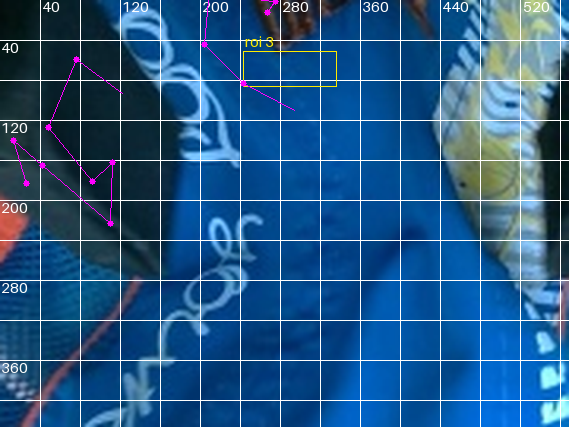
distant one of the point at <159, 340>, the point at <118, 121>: The point at <159, 340>.
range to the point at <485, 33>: 12.0 centimeters.
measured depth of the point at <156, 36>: 11.4 centimeters.
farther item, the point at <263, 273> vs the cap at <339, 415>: The point at <263, 273>.
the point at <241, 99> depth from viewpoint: 10.7 centimeters.
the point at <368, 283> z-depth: 9.2 centimeters.
